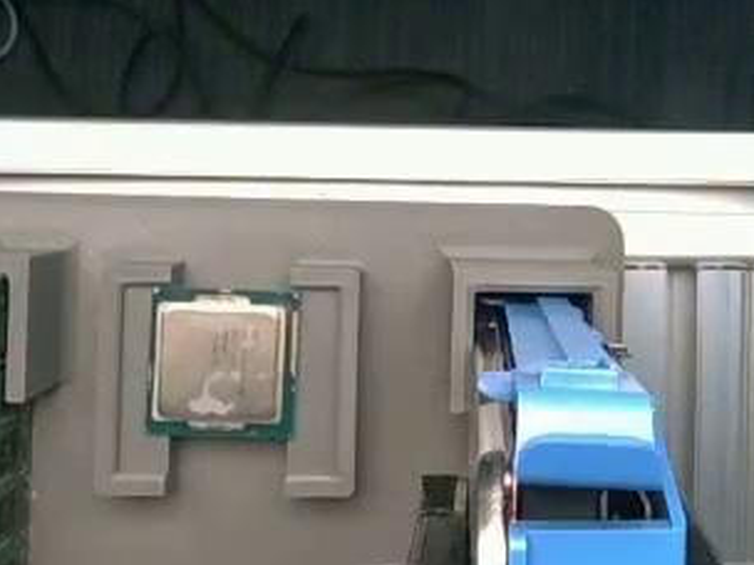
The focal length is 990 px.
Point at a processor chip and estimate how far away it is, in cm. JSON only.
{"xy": [219, 343], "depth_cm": 24.8}
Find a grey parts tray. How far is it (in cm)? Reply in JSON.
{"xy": [142, 519], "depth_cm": 25.5}
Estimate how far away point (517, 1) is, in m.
1.083
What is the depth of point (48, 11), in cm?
105.8
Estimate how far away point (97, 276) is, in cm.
25.8
